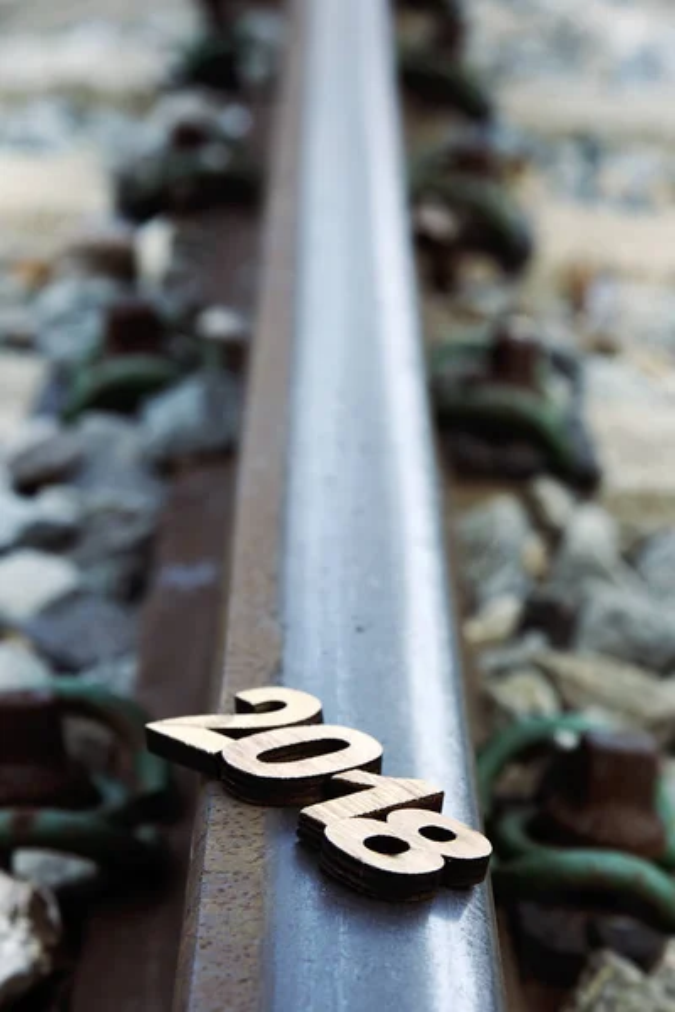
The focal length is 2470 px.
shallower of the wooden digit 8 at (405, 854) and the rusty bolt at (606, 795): the wooden digit 8
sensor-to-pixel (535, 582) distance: 96.3 cm
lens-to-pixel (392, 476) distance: 77.7 cm
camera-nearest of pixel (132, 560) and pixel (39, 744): pixel (39, 744)
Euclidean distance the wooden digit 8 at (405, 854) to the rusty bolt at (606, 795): 20.0 cm
